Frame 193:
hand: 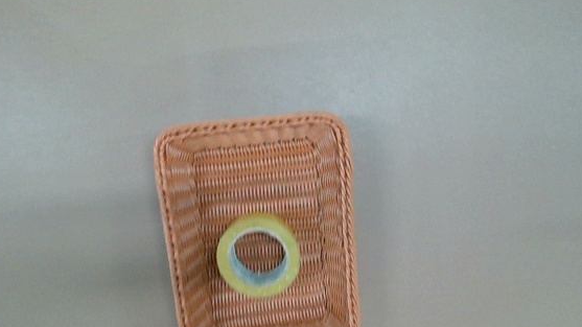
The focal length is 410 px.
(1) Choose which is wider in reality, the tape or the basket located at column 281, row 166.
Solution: basket
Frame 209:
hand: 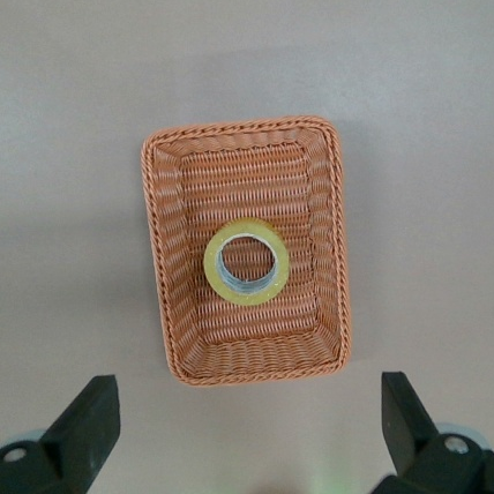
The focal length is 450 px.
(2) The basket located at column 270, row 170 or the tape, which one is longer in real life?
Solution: basket
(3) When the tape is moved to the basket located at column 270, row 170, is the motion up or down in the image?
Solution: up
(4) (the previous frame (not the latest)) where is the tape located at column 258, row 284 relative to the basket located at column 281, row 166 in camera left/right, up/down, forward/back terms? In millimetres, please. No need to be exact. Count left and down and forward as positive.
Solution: [32, 164, 0]
